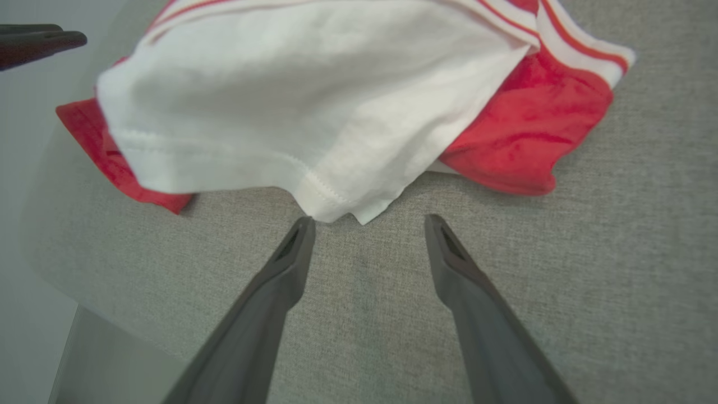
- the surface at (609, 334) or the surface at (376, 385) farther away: The surface at (376, 385)
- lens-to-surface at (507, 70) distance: 11.3 cm
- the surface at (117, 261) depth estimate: 24.0 cm
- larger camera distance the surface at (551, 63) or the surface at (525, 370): The surface at (551, 63)
